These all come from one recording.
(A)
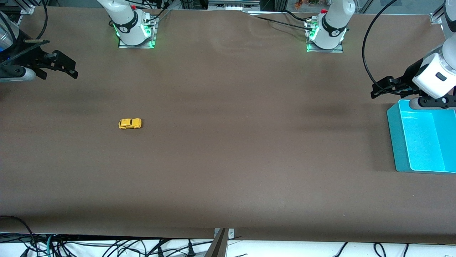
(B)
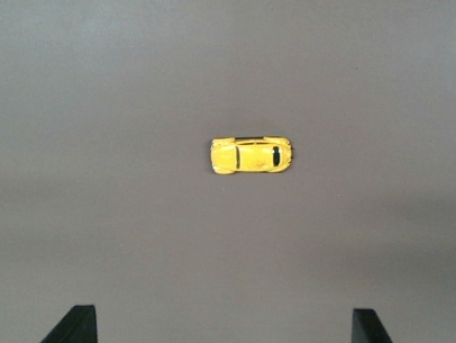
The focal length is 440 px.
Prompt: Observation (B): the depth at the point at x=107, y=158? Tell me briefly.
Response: That's 61.4 cm.

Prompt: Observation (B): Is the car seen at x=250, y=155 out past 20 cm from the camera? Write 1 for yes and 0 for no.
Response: 1

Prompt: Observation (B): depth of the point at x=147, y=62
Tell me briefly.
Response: That's 58.2 cm.

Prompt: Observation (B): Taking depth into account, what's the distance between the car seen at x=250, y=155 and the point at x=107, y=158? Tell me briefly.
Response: They're about 20.3 cm apart.

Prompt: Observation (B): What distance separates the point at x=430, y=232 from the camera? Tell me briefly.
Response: I'd say 58.2 cm.

